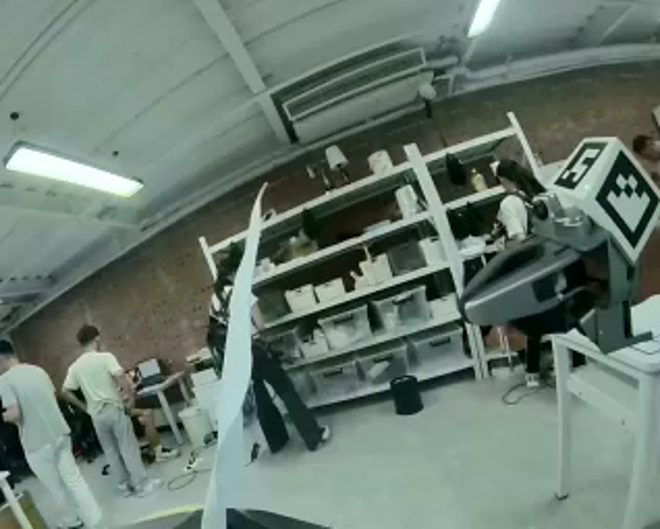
measured depth of the spot at (38, 270)	3.09 metres
measured depth of the spot at (142, 505)	1.63 metres
measured depth of the spot at (21, 407)	1.24 metres
measured depth of the spot at (185, 231)	3.47 metres
